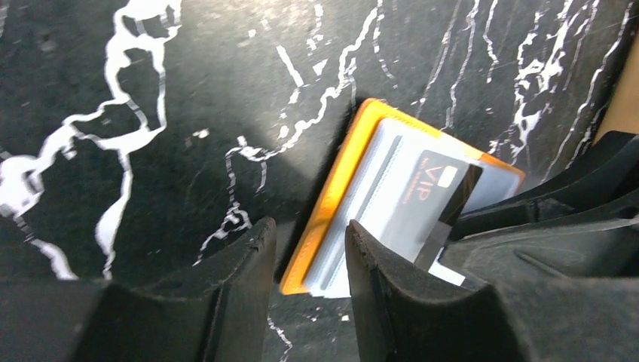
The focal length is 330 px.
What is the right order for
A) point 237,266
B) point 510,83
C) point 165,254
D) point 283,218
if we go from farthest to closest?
point 510,83 → point 283,218 → point 165,254 → point 237,266

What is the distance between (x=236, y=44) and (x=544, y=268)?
6.90 inches

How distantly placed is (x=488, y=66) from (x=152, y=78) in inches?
6.45

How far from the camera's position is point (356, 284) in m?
0.11

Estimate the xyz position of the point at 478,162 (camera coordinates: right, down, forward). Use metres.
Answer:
(0.096, -0.012, 0.187)

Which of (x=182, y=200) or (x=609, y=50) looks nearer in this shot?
(x=182, y=200)

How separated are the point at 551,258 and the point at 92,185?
0.670 ft

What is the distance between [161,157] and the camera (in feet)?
0.38

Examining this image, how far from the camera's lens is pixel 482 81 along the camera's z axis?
17.6cm

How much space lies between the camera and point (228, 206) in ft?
0.45

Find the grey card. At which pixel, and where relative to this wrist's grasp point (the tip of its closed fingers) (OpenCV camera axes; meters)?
(422,200), offset (0.061, -0.009, 0.025)

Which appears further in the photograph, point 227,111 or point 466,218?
point 466,218

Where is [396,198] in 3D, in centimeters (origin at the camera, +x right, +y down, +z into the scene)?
(4.2, 0.7, 16.6)

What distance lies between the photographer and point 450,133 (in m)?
0.18

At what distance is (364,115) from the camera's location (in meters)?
0.14

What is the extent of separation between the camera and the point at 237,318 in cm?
7.7

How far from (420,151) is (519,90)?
0.290ft

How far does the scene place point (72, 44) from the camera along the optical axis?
9.2cm
